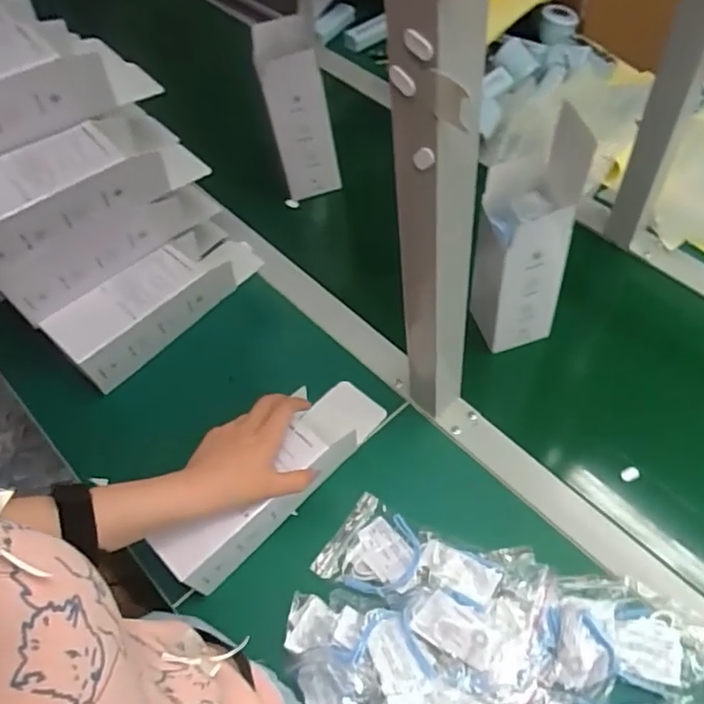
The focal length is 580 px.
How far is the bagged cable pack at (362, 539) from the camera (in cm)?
53.8
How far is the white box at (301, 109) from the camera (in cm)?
73.1
